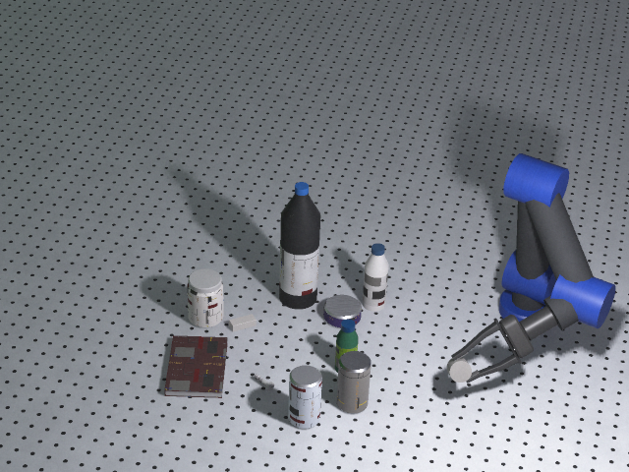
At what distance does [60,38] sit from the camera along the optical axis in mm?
3943

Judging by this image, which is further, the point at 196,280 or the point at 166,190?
the point at 166,190

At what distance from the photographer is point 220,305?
2.86 m

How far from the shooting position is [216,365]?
9.041ft

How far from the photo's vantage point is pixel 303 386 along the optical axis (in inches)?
100.83

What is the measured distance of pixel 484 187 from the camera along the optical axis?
3.37m

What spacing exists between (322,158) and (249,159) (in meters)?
0.20

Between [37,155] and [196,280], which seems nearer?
[196,280]

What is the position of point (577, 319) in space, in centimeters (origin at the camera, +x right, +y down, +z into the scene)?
(53.5, 16.9, 261.9)

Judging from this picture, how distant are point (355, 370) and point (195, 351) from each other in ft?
1.28

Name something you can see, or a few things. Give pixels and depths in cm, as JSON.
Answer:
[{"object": "can", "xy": [305, 396], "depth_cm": 257.5}, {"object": "cylinder", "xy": [459, 370], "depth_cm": 262.6}]

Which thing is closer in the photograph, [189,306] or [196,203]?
[189,306]

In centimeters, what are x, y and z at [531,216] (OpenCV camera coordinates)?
(44.8, -4.0, 266.0)

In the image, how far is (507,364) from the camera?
263.8cm

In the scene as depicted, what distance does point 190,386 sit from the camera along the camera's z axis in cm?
269.9

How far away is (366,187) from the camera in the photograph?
10.984 feet

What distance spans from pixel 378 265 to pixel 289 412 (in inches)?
16.88

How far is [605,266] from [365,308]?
0.61 metres
